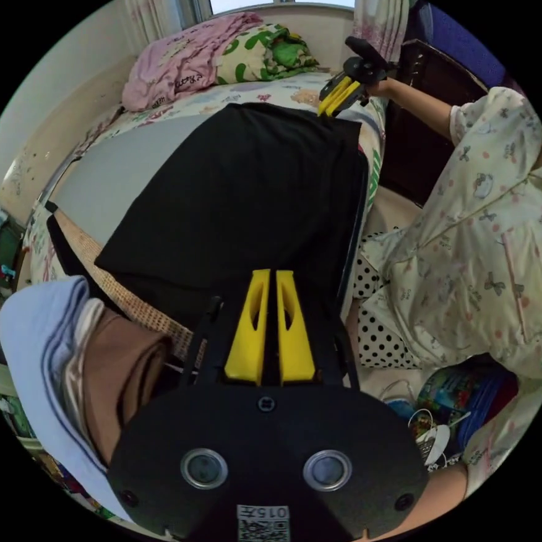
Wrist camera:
From the camera, how far is the t-shirt at (244, 193)? Answer: 31.1 cm
From the camera, how far is the spot at (192, 194)? Answer: 31.7 cm
From the camera, how far is the spot at (156, 240)? Answer: 28.5 cm
From the camera, how far is the spot at (242, 166)? Answer: 33.7 cm
From the camera, how far is the spot at (163, 168)? Answer: 36.8 cm
From the camera, how far is the spot at (327, 179)? Answer: 31.6 cm
So how far away from us is the spot at (394, 179) in this picture? Answer: 107.6 cm
